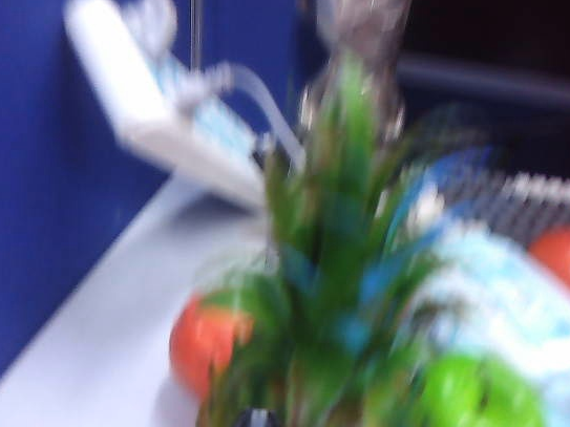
true distance the surface at [416, 98] to the surface at [3, 25]	0.43 m.
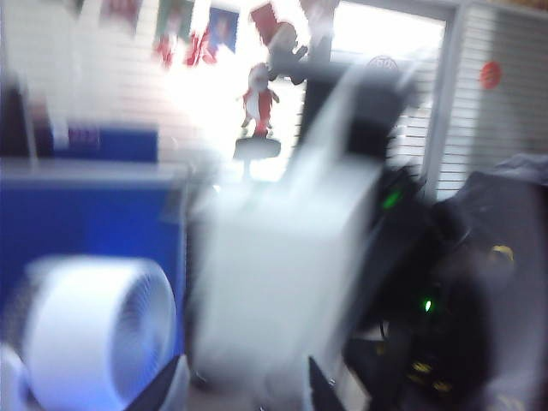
true distance the surface at [54, 191] to the surface at [510, 128]	1.90 m.
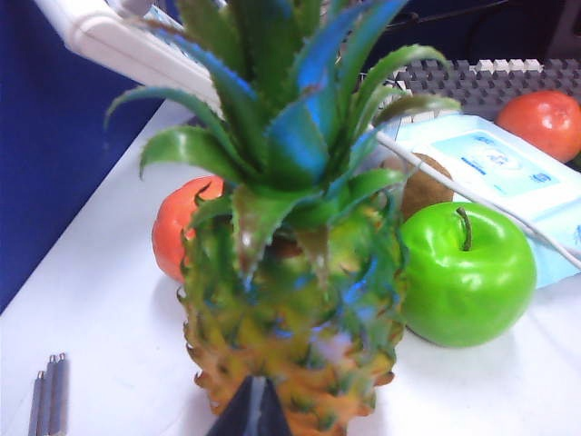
true distance the surface at [300, 264] to the surface at [37, 370]	0.20 m.
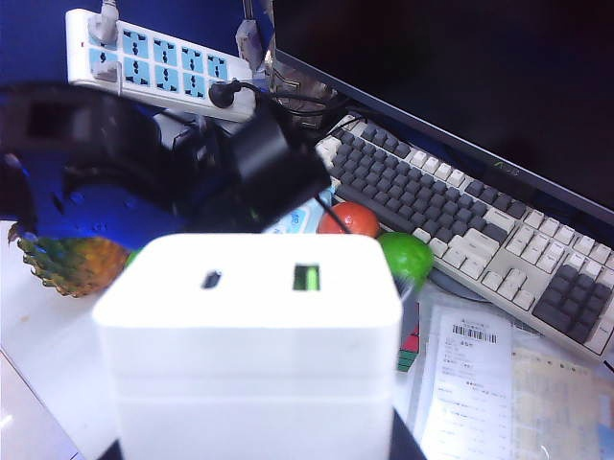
true distance the surface at [502, 419] to the surface at [15, 367]	0.53 m.
